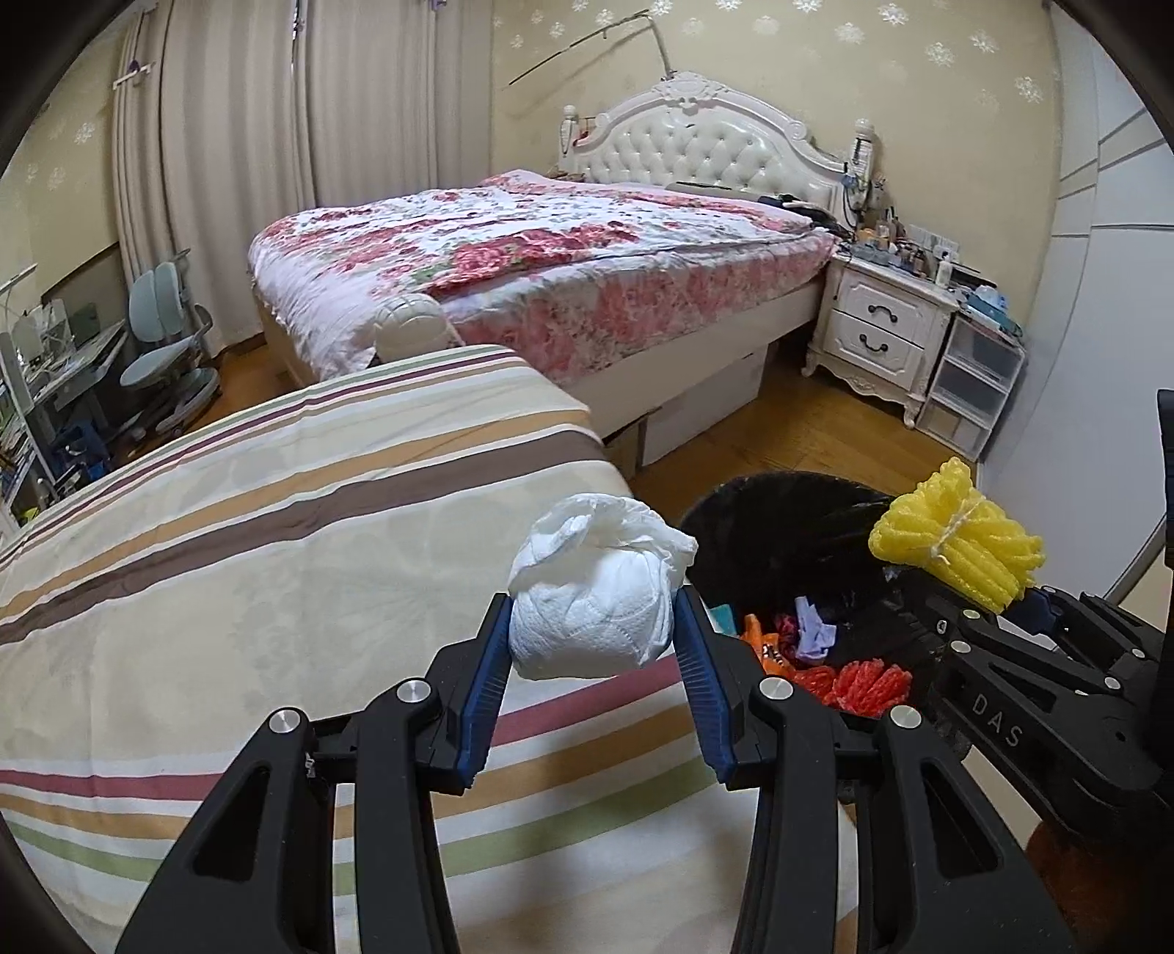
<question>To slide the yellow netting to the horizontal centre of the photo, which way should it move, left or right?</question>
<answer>left</answer>
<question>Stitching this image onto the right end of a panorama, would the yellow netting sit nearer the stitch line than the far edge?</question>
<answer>no</answer>
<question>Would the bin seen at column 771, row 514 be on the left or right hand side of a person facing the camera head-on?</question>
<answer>left</answer>
